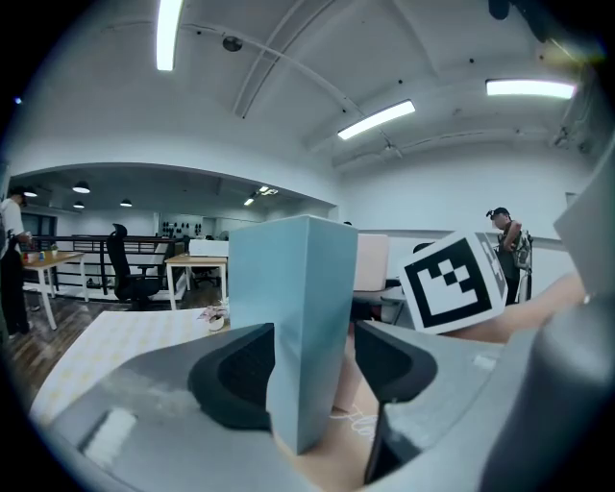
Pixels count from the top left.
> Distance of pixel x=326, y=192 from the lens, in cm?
Around 339.4 centimeters
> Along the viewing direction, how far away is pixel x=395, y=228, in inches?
Around 104.8 inches
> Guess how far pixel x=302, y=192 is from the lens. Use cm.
Around 299.0 centimeters
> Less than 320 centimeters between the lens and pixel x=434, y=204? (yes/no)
Yes
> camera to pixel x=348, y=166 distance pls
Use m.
Around 3.356 meters
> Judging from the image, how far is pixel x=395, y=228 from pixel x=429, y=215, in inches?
Around 26.9 inches
